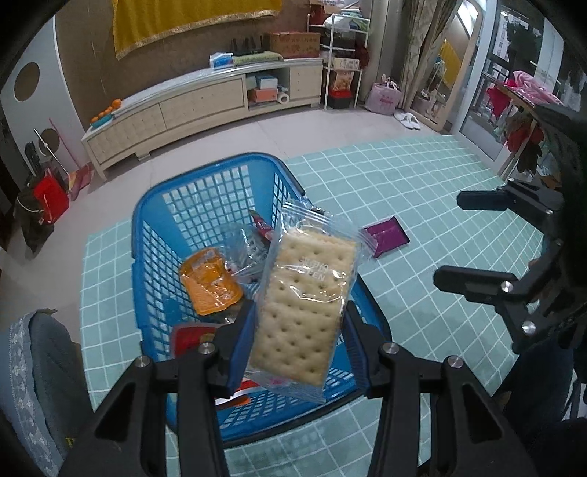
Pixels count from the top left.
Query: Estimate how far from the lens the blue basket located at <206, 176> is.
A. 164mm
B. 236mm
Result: B
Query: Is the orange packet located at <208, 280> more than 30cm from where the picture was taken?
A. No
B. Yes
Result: A
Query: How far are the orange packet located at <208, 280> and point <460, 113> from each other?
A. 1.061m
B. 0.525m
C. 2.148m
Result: C
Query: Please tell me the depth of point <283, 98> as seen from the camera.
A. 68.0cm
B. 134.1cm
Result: B
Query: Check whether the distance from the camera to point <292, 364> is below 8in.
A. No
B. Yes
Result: B
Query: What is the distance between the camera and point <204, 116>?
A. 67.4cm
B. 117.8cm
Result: B
